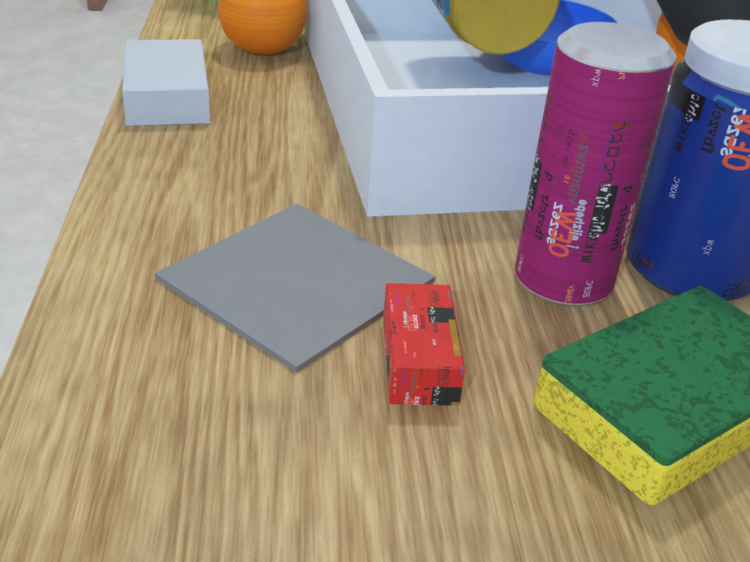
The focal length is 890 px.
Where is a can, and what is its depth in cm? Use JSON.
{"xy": [591, 159], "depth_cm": 40.5}
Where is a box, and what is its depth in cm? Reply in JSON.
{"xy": [165, 83], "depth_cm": 59.0}
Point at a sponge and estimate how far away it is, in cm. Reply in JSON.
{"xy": [656, 393], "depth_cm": 36.2}
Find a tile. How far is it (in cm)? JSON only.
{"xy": [292, 283], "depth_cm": 45.2}
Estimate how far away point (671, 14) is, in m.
0.612
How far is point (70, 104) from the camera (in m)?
2.137
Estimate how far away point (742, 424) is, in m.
0.361
